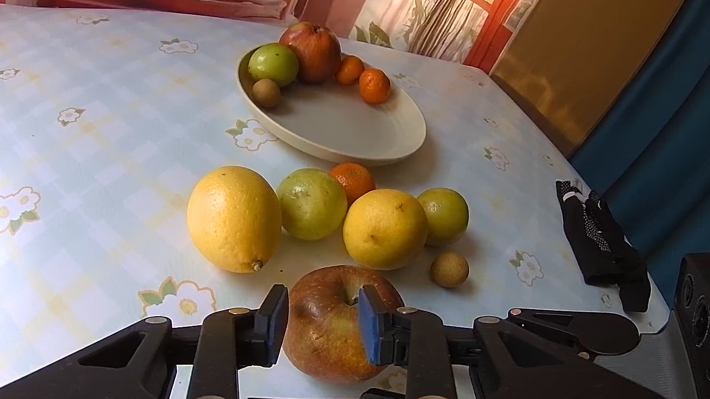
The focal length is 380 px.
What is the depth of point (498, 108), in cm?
58.0
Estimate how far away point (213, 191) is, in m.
0.197
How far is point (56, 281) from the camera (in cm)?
17.9
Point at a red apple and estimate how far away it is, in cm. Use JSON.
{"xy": [321, 338], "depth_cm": 15.0}
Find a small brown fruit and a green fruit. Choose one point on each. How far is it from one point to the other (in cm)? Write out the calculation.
Small brown fruit: pixel (448, 269), depth: about 26.4 cm
Green fruit: pixel (445, 206), depth: about 27.5 cm
Offset in the image plane: about 4.7 cm
Depth offset = 27.5 - 26.4 = 1.1 cm
Straight-line distance = sqrt(offset in the image plane^2 + depth offset^2) = sqrt(4.7^2 + 1.1^2) = 4.8 cm
